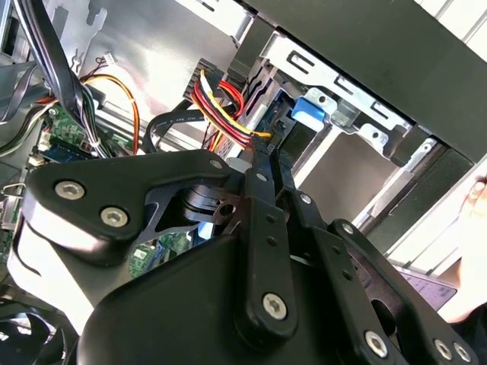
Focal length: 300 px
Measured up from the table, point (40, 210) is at 0.250 m.
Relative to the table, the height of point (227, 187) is 0.205 m.
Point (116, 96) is 0.000 m above the table.
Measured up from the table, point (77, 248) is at 0.252 m.
